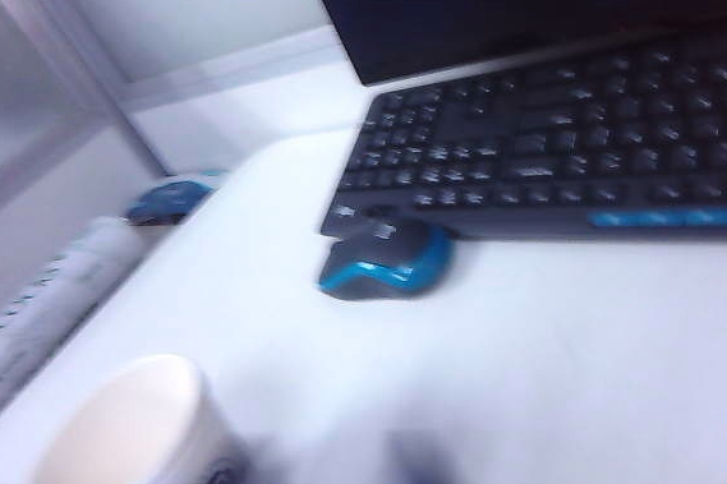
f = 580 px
Operator: Imagine wiping the image blank with a sideways stroke beginning at the left border. Does the black keyboard located at (658, 136) vanish ahead of the centre point?
a. yes
b. no
Robot: b.
Operator: Suppose the cup was accidentally set down in the blue mouse's spot. To return it, should it go left or right in this view?
a. left
b. right
Robot: a.
Operator: Which way should a wrist camera swing, right or left, to re-center its view from the cup to the blue mouse?
a. left
b. right
Robot: b.
Operator: Comparing closeness to the camera, which of these claims is accurate: the blue mouse is nearer or the cup is nearer?
a. the cup is nearer
b. the blue mouse is nearer
Robot: a.
Operator: Which of the blue mouse or the cup could the wrist camera touch with a shorter straight move?
a. the cup
b. the blue mouse
Robot: a.
Operator: If the robot turned its wrist camera as little as possible so that the black keyboard located at (658, 136) just slipped out of view, would it turn left or right?
a. left
b. right
Robot: a.
